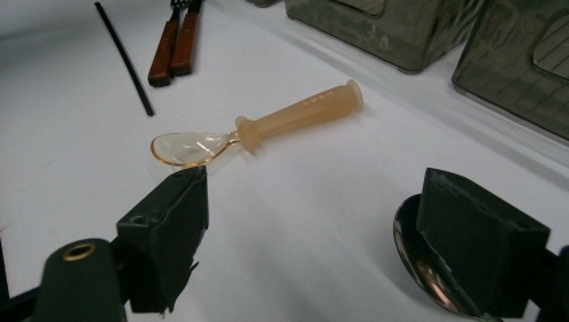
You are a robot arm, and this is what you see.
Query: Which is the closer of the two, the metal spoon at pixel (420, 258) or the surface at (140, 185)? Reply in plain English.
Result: The metal spoon at pixel (420, 258), it seems.
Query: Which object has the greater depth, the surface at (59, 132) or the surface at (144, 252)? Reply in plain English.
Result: the surface at (59, 132)
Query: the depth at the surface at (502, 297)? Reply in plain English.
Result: Approximately 64 mm.
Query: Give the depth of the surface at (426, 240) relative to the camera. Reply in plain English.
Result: 111 mm, roughly.
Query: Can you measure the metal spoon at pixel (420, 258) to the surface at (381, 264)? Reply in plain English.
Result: My estimate is 20 mm.
